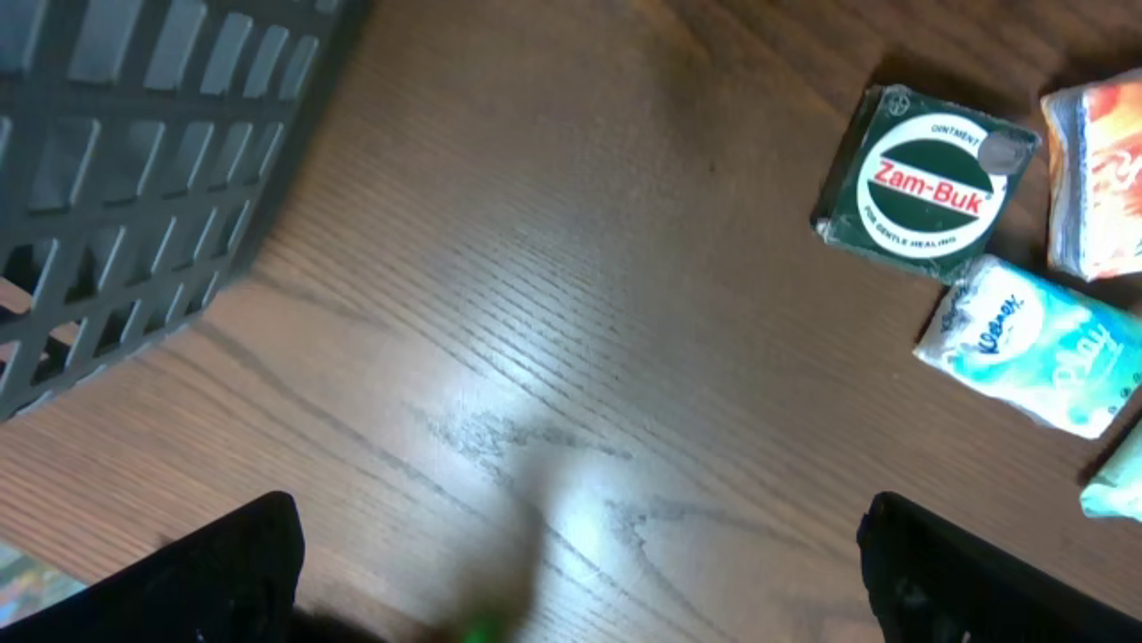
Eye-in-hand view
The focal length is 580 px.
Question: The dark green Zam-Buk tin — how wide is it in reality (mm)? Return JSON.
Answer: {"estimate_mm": 66}

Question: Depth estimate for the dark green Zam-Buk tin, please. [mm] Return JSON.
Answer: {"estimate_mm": 226}

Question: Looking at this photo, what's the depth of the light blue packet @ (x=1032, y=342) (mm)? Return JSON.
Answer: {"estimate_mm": 233}

